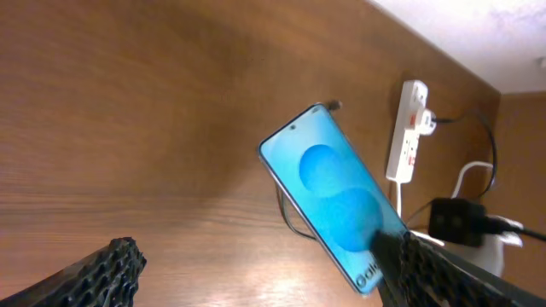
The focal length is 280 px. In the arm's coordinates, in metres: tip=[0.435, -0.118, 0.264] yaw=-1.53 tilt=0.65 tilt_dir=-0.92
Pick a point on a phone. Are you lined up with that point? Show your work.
Phone: at (316, 166)
Where the gripper would land if it went straight down: (148, 161)
Error right in the image ≈ 0.093 m
Error up in the image ≈ 0.012 m
Image right, in the arm's axes = (cos(yaw), sin(yaw)) = (cos(-1.53), sin(-1.53)) = (0.041, -0.999)
Image up, in the arm's axes = (-sin(yaw), cos(yaw)) = (0.999, 0.041)
Move = error right × image right + error up × image up = 0.093 × (0.041, -0.999) + 0.012 × (0.999, 0.041) = (0.016, -0.092) m
Target = tip + move = (0.435, -0.118) + (0.016, -0.092) = (0.451, -0.210) m
Distance to move = √(0.016² + (-0.092)²) = 0.093 m
Lined up (within 0.02 m)? 0.093 ≥ 0.02, so no
